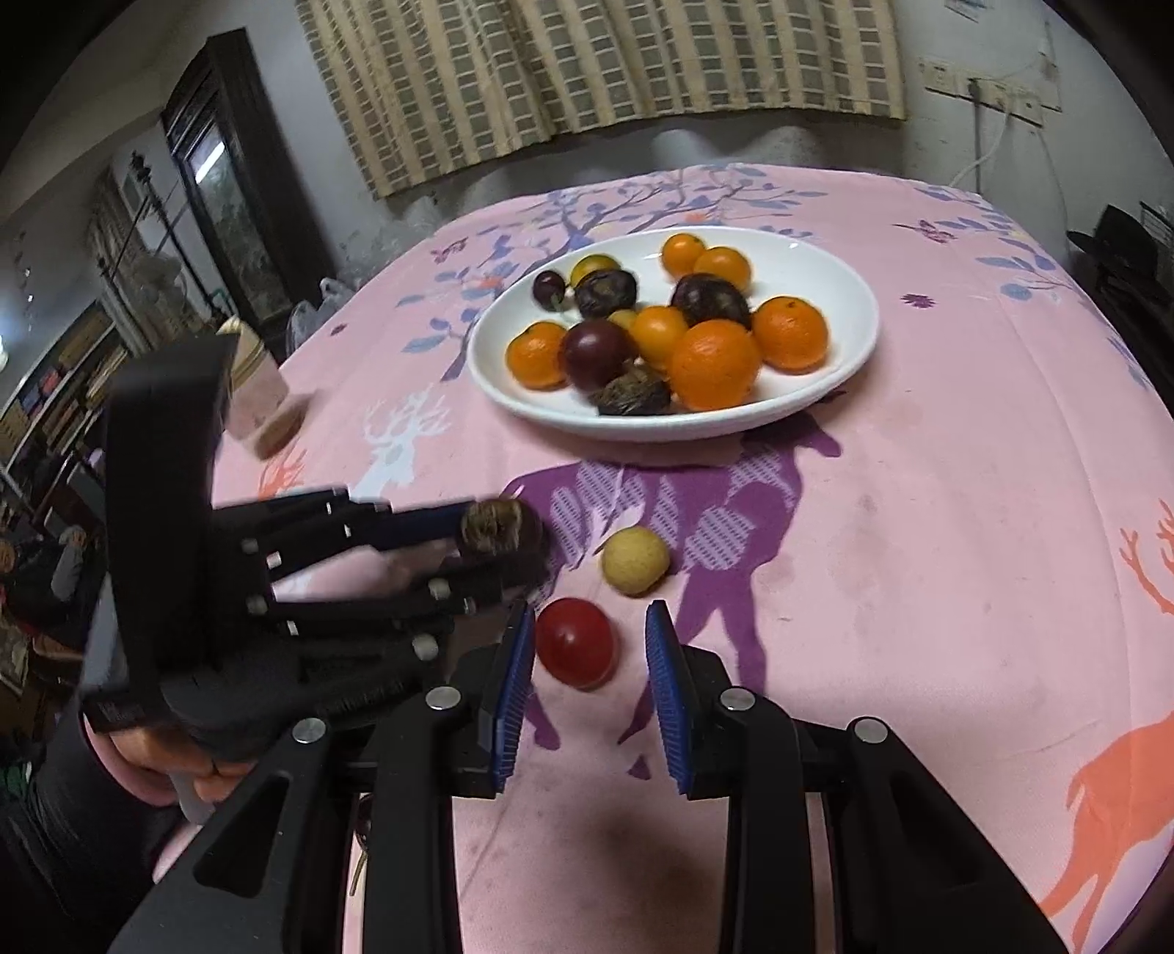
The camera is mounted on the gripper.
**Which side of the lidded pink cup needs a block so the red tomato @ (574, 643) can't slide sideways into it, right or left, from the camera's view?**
Right

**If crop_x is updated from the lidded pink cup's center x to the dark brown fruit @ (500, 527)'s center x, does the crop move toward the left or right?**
Right

